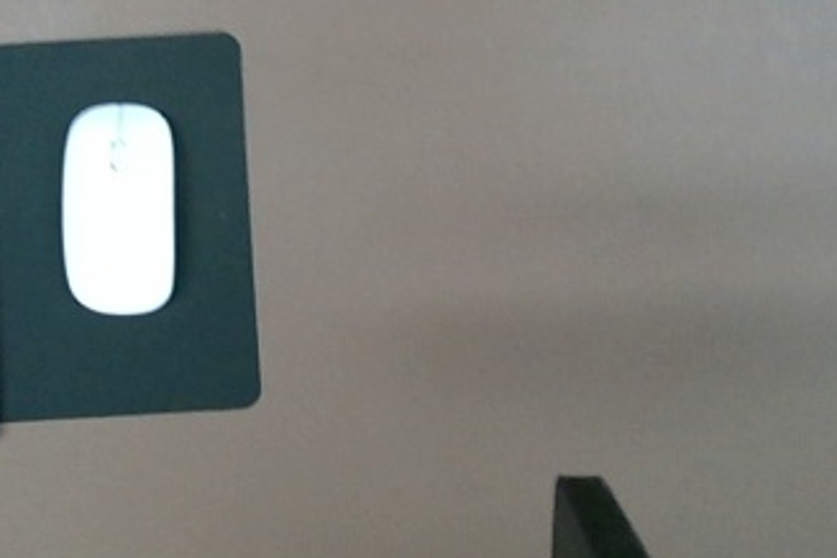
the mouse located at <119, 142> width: 5.9 centimetres
